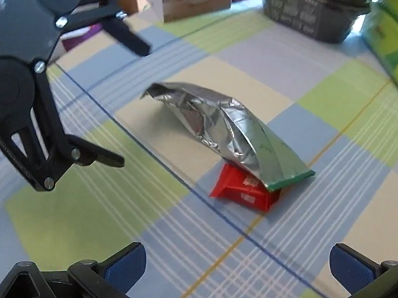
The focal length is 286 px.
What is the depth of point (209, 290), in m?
0.22
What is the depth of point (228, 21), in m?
0.44
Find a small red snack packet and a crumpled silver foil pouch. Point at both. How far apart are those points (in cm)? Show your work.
Small red snack packet: pixel (246, 189), depth ≈ 24.4 cm
Crumpled silver foil pouch: pixel (222, 119), depth ≈ 25.5 cm
Offset across the image ≈ 6.6 cm
Depth offset = 25.5 - 24.4 = 1.1 cm
Straight-line distance = sqrt(offset across the image^2 + depth offset^2) = sqrt(6.6^2 + 1.1^2) = 6.7 cm
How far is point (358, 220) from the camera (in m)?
0.26
